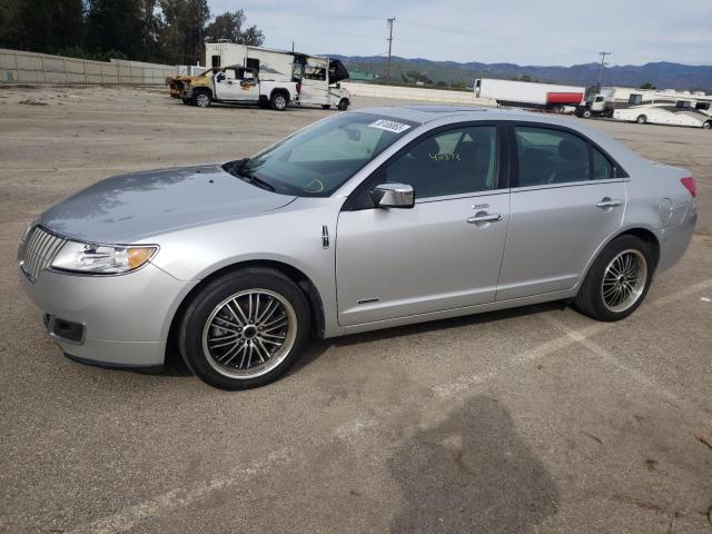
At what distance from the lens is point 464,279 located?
3.90 metres

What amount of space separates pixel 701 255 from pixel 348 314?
5404 millimetres

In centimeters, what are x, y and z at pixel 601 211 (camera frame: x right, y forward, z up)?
(183, 430, 41)

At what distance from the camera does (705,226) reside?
28.1 feet

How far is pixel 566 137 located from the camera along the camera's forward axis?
14.4 ft

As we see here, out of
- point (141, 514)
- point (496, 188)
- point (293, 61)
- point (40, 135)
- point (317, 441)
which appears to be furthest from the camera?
point (293, 61)

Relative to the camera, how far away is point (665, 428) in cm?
325

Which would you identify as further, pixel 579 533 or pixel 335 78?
pixel 335 78

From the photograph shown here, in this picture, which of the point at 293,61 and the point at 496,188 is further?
the point at 293,61

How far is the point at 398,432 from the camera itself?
306 centimetres

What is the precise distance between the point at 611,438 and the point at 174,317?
2461 millimetres

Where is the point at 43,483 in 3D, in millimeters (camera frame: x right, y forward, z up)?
(-1365, 2520, -947)

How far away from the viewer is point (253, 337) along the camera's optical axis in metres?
3.32

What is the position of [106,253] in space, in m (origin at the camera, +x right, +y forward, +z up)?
(-1.28, 2.96, 0.07)

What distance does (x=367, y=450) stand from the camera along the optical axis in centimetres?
291

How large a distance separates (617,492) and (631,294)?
2.45 metres

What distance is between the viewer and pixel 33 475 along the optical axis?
256 cm

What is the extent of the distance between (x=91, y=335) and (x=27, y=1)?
6194 cm

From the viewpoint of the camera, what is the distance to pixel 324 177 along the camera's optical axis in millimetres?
3723

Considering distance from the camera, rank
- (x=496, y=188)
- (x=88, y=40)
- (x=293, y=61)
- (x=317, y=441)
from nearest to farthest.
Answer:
1. (x=317, y=441)
2. (x=496, y=188)
3. (x=293, y=61)
4. (x=88, y=40)

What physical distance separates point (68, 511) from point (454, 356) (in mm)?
2463

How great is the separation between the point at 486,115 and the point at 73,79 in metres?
42.8

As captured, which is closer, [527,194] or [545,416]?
[545,416]
